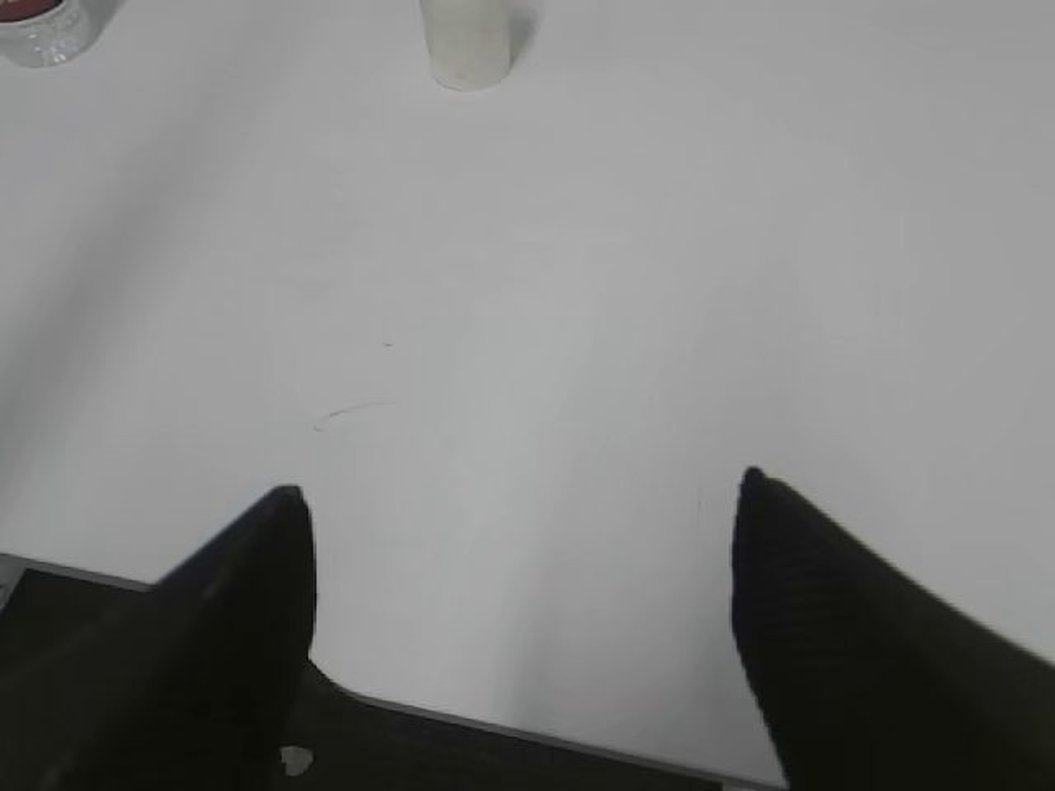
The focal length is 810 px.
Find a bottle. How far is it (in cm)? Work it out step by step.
Position in the image: (467, 32)
Endpoints: (427, 45), (510, 45)
Apparent size = 510 - 427 = 83 px
True size ~ 5.2 cm
Distance = focal length * true size / apparent size = 810 * 5.2 / 83 = 50.7 cm
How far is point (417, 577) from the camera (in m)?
0.345
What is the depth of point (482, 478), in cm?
37.1
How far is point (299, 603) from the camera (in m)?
0.112
